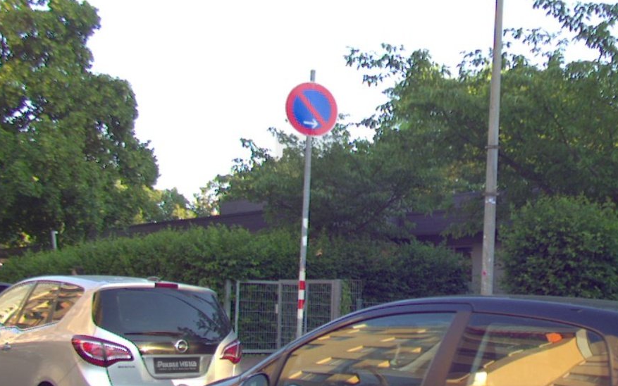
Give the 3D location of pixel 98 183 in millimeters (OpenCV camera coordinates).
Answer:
(-7125, -236, 25537)

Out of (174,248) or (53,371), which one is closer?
(53,371)

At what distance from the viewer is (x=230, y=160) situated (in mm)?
16523

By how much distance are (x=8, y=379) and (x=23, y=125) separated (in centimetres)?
2496

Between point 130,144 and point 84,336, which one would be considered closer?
point 84,336

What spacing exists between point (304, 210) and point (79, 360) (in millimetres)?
13300

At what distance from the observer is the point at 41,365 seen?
6.24 m

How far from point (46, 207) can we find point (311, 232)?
11552 millimetres

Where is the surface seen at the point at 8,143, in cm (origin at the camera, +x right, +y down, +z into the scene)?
(-918, -141, 2352)

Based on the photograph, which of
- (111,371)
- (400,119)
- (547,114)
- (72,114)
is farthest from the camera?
(72,114)

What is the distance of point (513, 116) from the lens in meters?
9.76

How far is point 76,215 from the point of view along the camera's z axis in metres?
24.3

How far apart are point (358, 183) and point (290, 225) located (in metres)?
3.01

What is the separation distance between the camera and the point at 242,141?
17966 millimetres

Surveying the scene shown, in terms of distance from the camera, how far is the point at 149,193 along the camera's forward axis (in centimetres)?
3101

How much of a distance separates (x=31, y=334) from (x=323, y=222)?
11135mm

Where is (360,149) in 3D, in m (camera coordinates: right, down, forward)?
(1.28, -1.01, 17.16)

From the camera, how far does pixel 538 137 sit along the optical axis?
11594mm

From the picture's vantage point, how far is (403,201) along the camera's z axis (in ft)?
56.6

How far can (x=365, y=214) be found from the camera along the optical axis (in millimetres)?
16979

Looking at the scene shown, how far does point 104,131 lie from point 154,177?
3.95 metres

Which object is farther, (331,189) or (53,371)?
(331,189)

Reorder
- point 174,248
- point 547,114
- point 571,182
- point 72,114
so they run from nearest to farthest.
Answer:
point 547,114, point 571,182, point 174,248, point 72,114
